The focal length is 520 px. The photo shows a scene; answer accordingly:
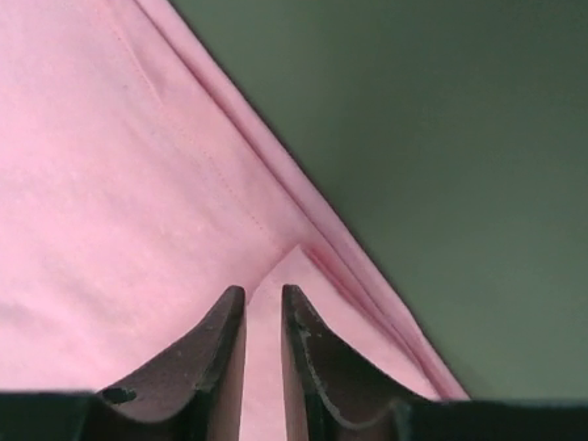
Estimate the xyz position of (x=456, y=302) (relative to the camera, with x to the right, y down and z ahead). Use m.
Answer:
(0.051, 0.026, 0.163)

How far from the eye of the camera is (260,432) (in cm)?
20.7

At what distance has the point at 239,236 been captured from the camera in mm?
183

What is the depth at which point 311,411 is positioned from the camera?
66 millimetres

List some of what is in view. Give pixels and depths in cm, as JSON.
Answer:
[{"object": "pink cloth", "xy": [26, 145], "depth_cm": 20.5}]

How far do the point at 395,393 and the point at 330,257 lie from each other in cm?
9.7

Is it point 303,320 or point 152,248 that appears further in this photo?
point 152,248

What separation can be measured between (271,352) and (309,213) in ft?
0.191

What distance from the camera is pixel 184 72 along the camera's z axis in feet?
0.561

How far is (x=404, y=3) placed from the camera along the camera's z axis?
144 millimetres

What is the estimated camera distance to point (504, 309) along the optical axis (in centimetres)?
15.9

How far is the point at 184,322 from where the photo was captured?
0.669 feet

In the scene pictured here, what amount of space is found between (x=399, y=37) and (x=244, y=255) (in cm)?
8.9

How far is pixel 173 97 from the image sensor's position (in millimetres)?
175

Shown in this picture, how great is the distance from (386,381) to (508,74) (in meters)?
0.097

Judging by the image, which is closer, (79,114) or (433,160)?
(433,160)

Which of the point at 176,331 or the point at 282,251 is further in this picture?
the point at 176,331

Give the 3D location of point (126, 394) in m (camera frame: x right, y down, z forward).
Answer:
(-0.024, 0.025, 0.073)
